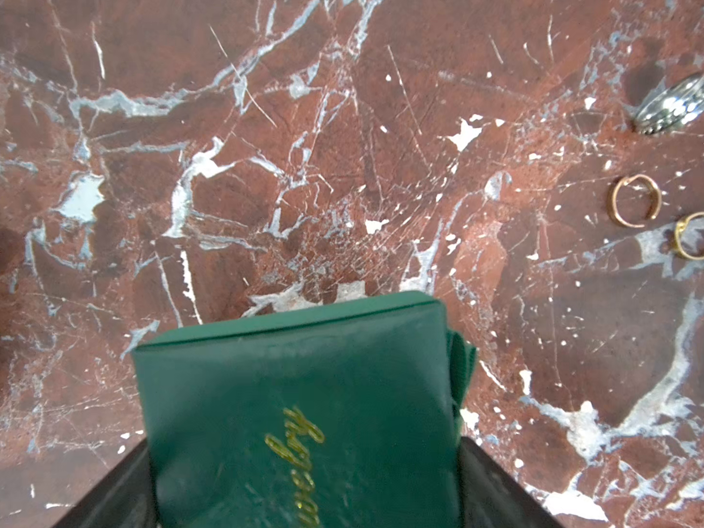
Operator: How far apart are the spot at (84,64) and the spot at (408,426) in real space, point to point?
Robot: 6.7 inches
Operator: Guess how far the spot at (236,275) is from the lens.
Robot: 5.1 inches
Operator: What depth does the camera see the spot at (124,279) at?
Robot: 4.9 inches
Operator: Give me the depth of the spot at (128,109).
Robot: 4.8 inches
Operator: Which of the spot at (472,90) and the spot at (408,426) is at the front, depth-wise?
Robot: The spot at (408,426)
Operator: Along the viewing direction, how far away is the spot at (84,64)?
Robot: 4.7 inches
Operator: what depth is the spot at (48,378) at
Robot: 4.8 inches
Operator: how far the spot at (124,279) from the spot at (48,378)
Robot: 2.0 inches
